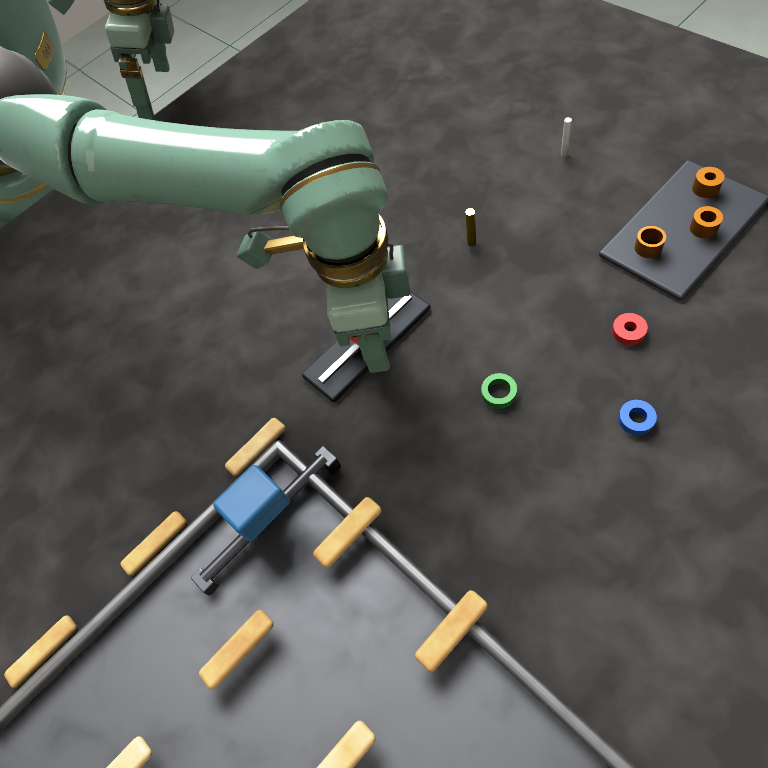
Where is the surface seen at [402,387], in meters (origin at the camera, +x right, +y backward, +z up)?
(0.019, -0.663, -0.004)

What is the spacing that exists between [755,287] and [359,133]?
1.456ft

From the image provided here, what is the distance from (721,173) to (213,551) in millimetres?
651

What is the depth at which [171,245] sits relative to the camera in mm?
809

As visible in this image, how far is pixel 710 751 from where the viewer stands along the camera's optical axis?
1.565 feet

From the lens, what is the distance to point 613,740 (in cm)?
48.9

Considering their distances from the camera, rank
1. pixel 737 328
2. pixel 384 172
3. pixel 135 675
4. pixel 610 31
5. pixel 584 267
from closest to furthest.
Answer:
1. pixel 135 675
2. pixel 737 328
3. pixel 584 267
4. pixel 384 172
5. pixel 610 31

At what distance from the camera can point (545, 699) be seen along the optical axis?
0.488m

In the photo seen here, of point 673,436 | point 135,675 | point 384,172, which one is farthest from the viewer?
point 384,172

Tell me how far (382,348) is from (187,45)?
217.6cm

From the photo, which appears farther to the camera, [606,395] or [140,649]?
[606,395]

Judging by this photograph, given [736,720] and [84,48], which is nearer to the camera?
[736,720]

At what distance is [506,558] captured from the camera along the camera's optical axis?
0.565 meters

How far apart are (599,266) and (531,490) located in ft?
0.867

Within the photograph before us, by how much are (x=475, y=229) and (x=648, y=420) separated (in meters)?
0.275

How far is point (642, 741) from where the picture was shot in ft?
1.595

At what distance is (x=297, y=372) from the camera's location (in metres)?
0.691

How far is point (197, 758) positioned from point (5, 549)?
290 millimetres

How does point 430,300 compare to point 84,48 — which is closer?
point 430,300

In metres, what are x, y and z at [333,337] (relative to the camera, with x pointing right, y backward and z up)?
(-0.055, -0.705, 0.050)

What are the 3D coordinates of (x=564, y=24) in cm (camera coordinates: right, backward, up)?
(24.9, -89.9, 49.5)

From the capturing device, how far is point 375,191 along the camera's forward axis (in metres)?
0.457

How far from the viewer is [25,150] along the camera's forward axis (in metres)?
0.497
